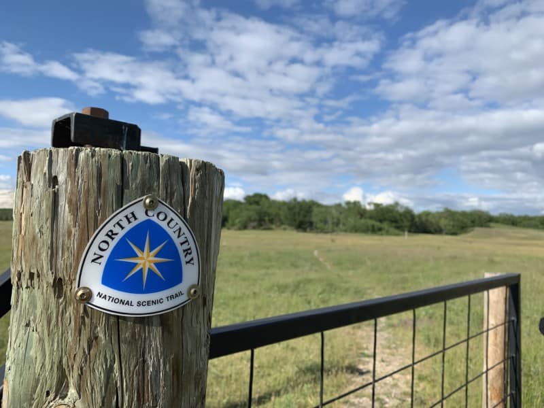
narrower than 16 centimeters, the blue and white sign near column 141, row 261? yes
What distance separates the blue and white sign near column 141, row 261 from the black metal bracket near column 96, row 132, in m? approximately 0.107 meters
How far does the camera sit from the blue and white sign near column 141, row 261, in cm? approximately 43.1 centimeters
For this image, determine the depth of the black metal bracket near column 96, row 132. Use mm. approximately 455 millimeters
